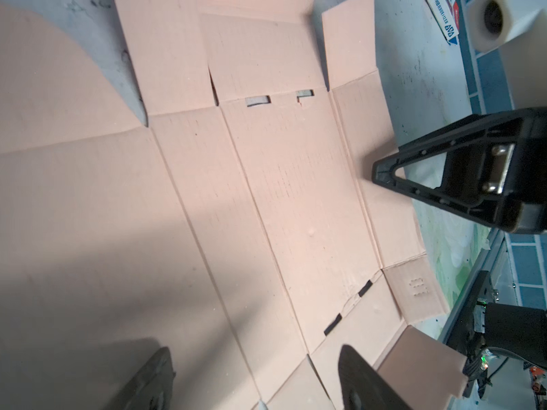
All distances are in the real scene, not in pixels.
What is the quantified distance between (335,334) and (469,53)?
630mm

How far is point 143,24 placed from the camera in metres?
0.107

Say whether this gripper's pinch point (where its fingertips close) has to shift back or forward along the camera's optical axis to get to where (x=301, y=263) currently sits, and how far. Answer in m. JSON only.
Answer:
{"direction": "forward", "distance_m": 0.061}

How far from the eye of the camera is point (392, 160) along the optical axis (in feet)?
0.589

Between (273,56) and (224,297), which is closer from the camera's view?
(224,297)

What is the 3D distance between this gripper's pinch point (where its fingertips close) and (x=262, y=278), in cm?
4.4

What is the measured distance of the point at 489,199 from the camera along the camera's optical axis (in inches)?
6.34

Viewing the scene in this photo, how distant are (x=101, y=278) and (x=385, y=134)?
0.716 ft

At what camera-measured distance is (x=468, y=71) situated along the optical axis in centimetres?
54.0

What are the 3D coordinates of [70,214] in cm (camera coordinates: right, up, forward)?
(-7.6, -0.3, 7.9)

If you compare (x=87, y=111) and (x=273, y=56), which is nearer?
(x=87, y=111)

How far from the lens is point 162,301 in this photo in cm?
9.4

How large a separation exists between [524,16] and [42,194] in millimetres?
252

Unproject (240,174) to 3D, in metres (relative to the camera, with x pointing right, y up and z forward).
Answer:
(-0.020, 0.015, 0.129)

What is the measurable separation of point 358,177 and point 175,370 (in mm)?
180

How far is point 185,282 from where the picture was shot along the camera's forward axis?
0.102 metres

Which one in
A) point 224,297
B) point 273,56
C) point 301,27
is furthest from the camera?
point 301,27

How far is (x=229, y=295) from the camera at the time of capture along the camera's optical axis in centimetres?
11.5

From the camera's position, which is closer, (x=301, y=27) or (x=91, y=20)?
(x=91, y=20)

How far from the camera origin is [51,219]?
75 mm

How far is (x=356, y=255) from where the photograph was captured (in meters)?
0.190

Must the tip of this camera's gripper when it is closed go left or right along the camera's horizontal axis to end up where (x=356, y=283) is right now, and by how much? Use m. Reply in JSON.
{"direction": "right", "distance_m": 0.074}

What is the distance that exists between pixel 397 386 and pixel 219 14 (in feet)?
0.881

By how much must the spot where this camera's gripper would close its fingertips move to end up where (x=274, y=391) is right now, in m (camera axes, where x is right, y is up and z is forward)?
(0.010, -0.041, 0.034)

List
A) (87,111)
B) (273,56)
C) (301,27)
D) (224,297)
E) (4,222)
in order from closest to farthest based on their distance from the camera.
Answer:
(4,222)
(87,111)
(224,297)
(273,56)
(301,27)

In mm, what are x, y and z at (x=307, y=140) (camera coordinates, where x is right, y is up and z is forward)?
(23, 41, 170)

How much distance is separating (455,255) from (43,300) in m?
0.435
